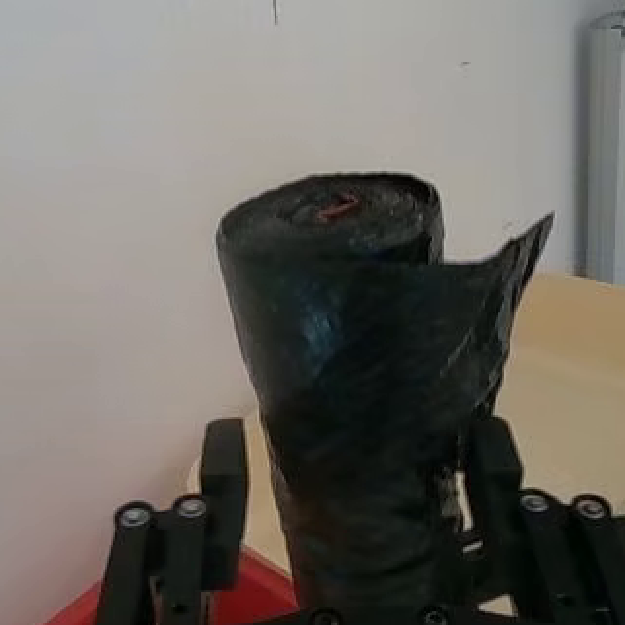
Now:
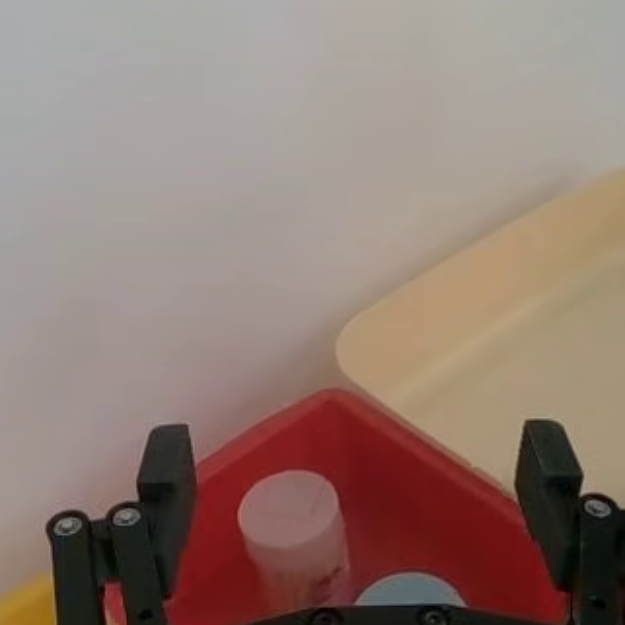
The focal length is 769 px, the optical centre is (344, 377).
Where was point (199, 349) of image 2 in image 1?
[42, 493]
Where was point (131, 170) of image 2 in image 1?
out of view
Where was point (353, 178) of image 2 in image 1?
[196, 303]
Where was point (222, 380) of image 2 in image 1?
[71, 522]
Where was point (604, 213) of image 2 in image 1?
hidden
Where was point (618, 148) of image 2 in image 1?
[462, 250]
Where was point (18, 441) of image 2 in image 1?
out of view
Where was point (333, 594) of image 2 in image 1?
out of view
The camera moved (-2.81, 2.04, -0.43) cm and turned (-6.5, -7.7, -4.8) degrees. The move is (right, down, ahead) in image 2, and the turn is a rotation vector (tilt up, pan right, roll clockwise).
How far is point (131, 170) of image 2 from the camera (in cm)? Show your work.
Match in image 1: out of view, so can't triangulate
Depth ≈ 39.7 cm
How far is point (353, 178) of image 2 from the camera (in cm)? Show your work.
Match in image 1: (196, 303)
Lens distortion: small
Corrected for the turn = (196, 303) rotated by (6.5, 7.7, 4.8) degrees = (310, 208)
Parallax in x = 310 - 353 = -43 px
Pixels from centre = 310 - 344 = -34 px
Depth = (focal length × move right - pixels from centre × move ahead) / parallax = (769 × (-2.81) - (-34) × (-0.43)) / (-43) = (-2160.89 - 14.62) / (-43) = -2175.51 / (-43) = 50.6 cm
